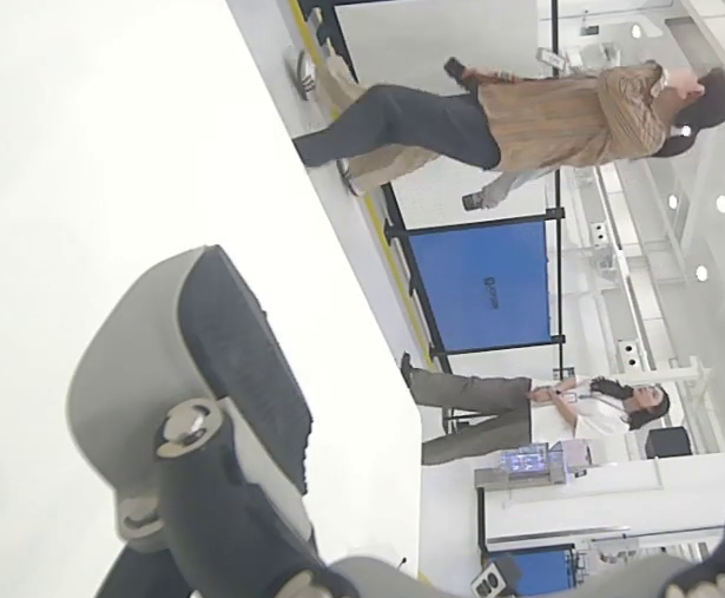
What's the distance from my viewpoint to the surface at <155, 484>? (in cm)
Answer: 9 cm
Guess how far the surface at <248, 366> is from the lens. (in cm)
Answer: 11 cm
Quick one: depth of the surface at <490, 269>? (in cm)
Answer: 332 cm
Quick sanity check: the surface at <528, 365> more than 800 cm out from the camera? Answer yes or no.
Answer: no
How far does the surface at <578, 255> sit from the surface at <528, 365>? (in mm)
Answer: 1974 mm
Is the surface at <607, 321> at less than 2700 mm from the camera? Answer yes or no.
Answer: no
